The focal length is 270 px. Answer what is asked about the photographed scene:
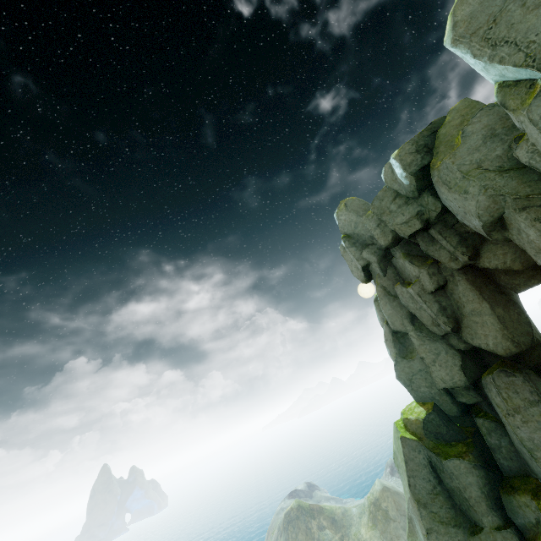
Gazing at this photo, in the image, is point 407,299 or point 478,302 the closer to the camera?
point 478,302

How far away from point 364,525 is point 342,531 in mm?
3654

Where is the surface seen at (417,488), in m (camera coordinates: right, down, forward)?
(7.29, 10.83, 13.45)

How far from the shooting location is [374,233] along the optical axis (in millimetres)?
15508

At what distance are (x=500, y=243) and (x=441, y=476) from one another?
11.5 m

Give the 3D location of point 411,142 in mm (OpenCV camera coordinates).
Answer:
(5752, -5234, 11055)

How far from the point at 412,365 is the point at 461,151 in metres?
11.6

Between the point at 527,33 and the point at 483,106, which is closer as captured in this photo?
the point at 527,33

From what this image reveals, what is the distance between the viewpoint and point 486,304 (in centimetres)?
1212

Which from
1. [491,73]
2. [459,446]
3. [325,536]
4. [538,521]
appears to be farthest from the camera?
[325,536]

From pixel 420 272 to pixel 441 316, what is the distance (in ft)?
7.74

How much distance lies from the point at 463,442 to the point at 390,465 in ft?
153

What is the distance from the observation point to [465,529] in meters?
12.2

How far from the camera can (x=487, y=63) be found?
6953 millimetres

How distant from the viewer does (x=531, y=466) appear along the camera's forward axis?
11.6 m

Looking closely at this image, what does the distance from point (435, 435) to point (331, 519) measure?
4088 cm

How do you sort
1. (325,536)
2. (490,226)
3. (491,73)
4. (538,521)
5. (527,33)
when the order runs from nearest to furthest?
(527,33) < (491,73) < (490,226) < (538,521) < (325,536)

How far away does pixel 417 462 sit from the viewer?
1384 cm

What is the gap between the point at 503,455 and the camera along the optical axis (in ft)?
41.5

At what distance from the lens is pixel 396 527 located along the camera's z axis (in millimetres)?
36500

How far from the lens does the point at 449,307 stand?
43.6ft

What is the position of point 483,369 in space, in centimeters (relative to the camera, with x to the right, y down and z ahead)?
(1071, 499, 1358)

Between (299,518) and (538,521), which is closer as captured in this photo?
(538,521)
